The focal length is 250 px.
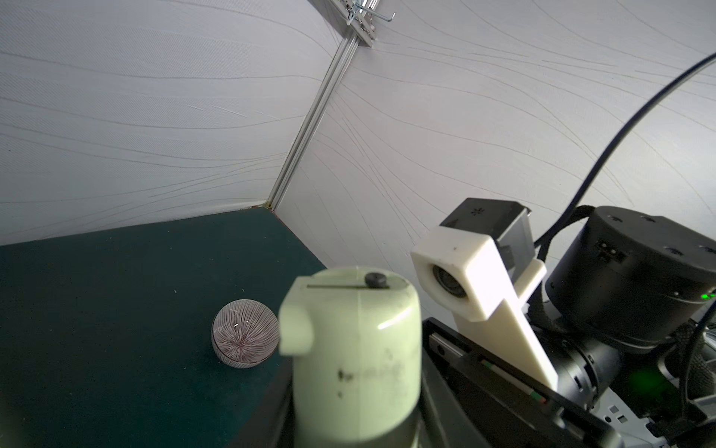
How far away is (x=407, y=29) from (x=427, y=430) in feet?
2.509

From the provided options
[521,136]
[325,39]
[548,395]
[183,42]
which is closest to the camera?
[548,395]

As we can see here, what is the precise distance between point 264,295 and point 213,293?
0.339 ft

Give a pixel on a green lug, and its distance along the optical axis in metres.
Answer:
(295, 329), 0.066 metres

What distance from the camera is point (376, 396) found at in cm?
6.4

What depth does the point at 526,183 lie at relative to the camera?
57.1 centimetres

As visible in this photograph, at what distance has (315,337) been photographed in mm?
65

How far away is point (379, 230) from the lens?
29.38 inches

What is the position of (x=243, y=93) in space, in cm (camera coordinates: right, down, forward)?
(-24.4, -25.3, 55.6)

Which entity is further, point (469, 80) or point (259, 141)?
point (259, 141)

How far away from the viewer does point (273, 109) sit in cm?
65.0

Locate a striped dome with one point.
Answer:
(246,333)

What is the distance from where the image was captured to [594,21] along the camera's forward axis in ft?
1.590

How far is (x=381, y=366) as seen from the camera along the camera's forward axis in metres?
0.064

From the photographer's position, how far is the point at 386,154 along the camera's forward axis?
707 mm

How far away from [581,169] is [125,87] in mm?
847

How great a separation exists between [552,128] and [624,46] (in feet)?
0.537

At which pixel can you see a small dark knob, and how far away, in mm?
(376, 278), 74 mm

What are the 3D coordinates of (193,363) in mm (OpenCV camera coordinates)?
(-250, 215, 391)

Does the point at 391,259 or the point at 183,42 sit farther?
the point at 391,259
